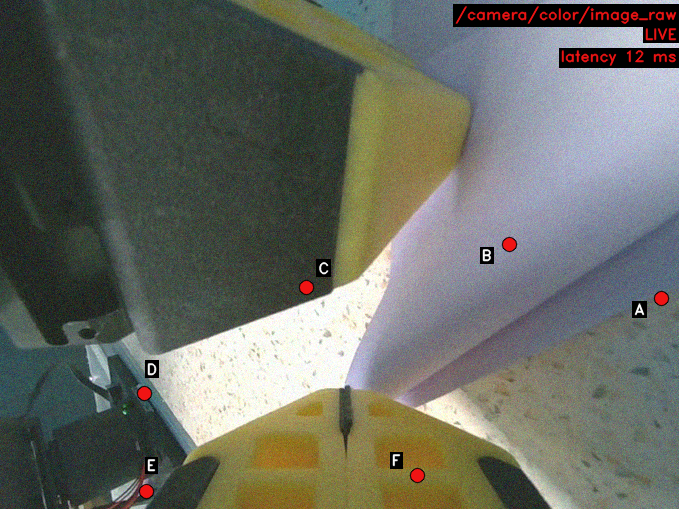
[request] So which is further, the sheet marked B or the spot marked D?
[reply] The spot marked D
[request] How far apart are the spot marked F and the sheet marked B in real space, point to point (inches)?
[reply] About 1.7 inches
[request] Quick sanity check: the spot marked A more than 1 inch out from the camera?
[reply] Yes
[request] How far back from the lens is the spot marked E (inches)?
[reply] About 14.0 inches
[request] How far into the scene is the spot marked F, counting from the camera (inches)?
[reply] About 2.3 inches
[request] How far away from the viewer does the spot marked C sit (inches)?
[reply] About 2.6 inches
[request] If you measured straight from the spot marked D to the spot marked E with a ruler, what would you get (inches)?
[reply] About 3.3 inches
